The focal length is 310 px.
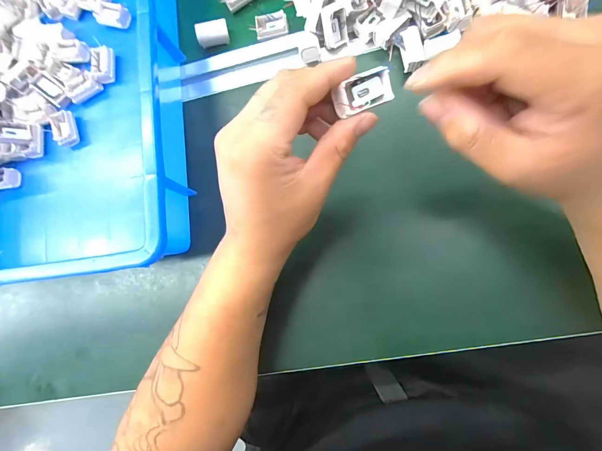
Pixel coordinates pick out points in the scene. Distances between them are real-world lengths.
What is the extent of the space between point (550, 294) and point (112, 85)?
48.1 centimetres

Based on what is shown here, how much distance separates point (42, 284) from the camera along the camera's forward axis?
1.171ft

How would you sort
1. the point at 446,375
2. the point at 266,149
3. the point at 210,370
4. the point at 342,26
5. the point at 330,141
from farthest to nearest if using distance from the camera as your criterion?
1. the point at 446,375
2. the point at 342,26
3. the point at 210,370
4. the point at 330,141
5. the point at 266,149

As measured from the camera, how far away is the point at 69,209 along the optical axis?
35.0 cm

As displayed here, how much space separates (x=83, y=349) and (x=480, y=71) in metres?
0.440

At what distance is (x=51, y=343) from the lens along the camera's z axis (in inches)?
13.93

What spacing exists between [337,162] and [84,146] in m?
0.309

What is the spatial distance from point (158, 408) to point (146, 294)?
0.419 ft

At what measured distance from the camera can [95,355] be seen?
1.142ft

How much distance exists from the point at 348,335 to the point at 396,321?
1.99 inches

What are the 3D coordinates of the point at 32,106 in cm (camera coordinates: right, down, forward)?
(-30.2, -13.4, 35.0)

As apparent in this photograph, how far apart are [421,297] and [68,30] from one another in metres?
0.484

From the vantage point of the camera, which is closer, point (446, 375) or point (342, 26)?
point (342, 26)

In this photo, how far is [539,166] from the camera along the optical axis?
0.523 ft

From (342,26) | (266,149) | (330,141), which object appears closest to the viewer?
(266,149)

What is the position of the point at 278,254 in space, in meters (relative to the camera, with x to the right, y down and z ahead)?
(-0.016, 0.021, 0.221)

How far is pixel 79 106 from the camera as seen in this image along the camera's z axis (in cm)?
34.6

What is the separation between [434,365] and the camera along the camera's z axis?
0.346 metres

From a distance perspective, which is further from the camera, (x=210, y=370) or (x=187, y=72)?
(x=187, y=72)

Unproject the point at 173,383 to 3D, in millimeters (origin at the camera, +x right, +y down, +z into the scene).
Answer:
(-97, 121, 238)

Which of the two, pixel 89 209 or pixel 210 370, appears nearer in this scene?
pixel 210 370

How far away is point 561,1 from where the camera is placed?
0.880ft

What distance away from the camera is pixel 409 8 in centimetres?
28.6
